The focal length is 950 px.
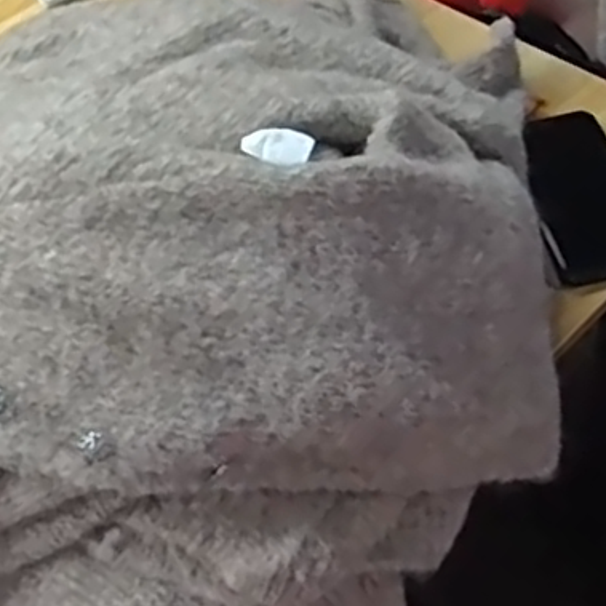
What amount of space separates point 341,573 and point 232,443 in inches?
3.45

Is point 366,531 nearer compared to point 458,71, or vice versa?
point 366,531

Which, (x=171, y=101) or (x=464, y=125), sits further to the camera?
(x=464, y=125)

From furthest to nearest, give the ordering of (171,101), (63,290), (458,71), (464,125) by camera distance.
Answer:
1. (458,71)
2. (464,125)
3. (171,101)
4. (63,290)

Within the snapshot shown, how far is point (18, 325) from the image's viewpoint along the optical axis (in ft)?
1.525

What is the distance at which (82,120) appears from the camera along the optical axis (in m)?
0.515

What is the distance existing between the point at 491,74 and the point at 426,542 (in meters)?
0.353

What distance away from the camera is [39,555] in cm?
48.9

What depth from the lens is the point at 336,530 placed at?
493 millimetres

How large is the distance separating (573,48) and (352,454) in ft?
2.149

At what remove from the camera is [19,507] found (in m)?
0.477

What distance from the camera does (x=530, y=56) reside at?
2.514 ft

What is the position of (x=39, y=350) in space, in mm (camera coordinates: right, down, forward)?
(-127, 23, 463)

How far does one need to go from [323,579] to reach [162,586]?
80 mm

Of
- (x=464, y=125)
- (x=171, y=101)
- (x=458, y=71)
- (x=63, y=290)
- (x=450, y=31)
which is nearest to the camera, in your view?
(x=63, y=290)

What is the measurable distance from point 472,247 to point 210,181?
0.473 ft

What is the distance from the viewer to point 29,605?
488mm

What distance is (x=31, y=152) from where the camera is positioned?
486 millimetres

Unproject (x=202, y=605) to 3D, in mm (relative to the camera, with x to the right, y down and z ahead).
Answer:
(-49, 147, 472)

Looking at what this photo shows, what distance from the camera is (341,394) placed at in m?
0.477

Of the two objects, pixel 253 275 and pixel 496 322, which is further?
pixel 496 322

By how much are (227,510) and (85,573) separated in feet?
0.253

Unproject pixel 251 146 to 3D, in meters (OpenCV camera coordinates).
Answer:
(-0.028, -0.085, 0.511)
